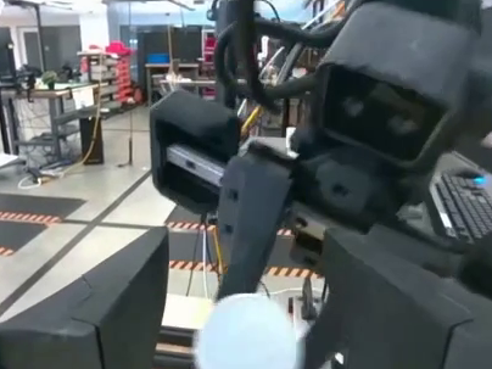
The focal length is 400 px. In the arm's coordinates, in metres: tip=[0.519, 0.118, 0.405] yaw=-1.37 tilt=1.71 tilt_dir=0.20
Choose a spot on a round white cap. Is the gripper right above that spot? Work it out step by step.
Round white cap: at (247, 342)
Going straight down, the gripper lands at: (247, 292)
Offset right in the image ≈ 0.000 m
Offset up in the image ≈ -0.009 m
Image right, in the arm's axes = (cos(yaw), sin(yaw)) = (cos(-1.37), sin(-1.37)) = (0.199, -0.980)
Image up, in the arm's axes = (-sin(yaw), cos(yaw)) = (0.980, 0.199)
Move = offset right × image right + offset up × image up = 0.000 × (0.199, -0.980) + (-0.009) × (0.980, 0.199) = (-0.009, -0.002) m
Goal = tip + move = (0.519, 0.118) + (-0.009, -0.002) = (0.510, 0.116) m
Length of the move = √((-0.009)² + (-0.002)²) = 0.009 m
Lined up (within 0.02 m)? 0.009 < 0.02, so yes
